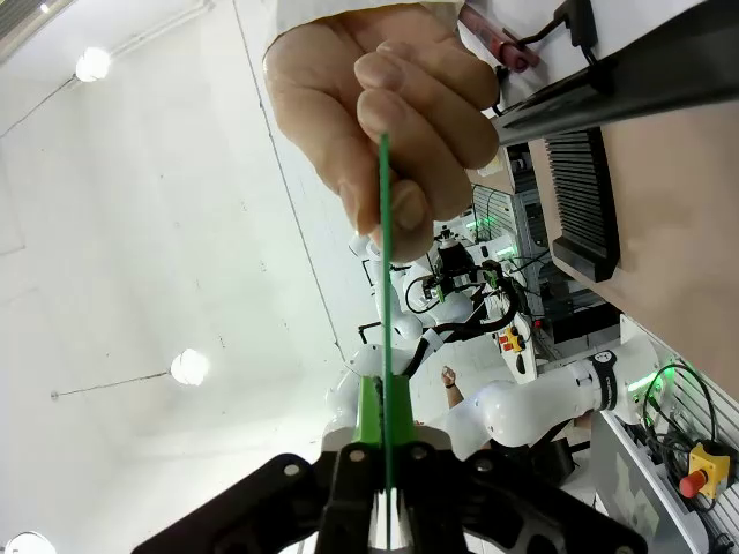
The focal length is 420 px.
Query: Any idea how far the spot at <310, 291> is from the spot at <325, 371>?
1) 1.17 m 2) 2.31 m
Result: 1
Query: Depth-wise, the spot at <16, 212> or the spot at <98, 176>: which comes first?
1) the spot at <16, 212> 2) the spot at <98, 176>
Result: 1
Query: Judge whether the spot at <213, 320> lies more than 2 m away from the camera.
1) Yes 2) No
Result: 1
Query: the depth at the spot at <325, 371>?
1) 3.45 m 2) 5.56 m 3) 2.15 m
Result: 2
Query: i need the depth for the spot at <310, 291>
1) 5.16 m 2) 3.50 m
Result: 1
Query: So how far away from us is the spot at <61, 136> in this picture?
1) 1.88 m 2) 4.10 m
Result: 2
